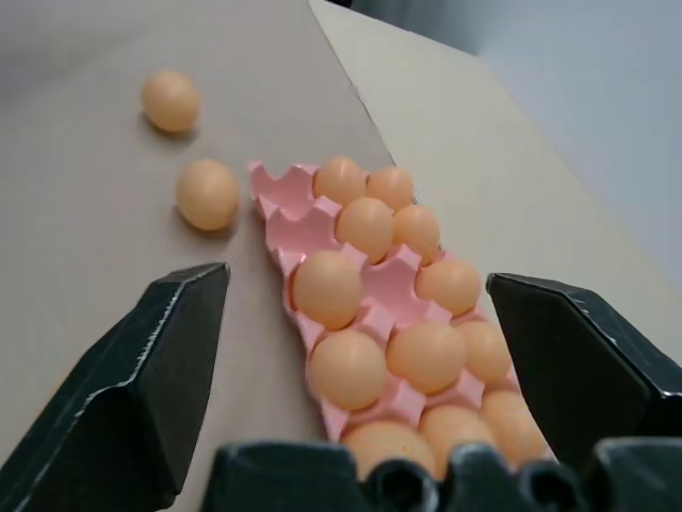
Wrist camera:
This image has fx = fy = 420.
Question: check: width of the egg @ x=207, y=189 < 48 mm? Yes or no?
Answer: yes

Question: What's the distance to the egg @ x=207, y=189 from the camera position, in mm?
Answer: 250

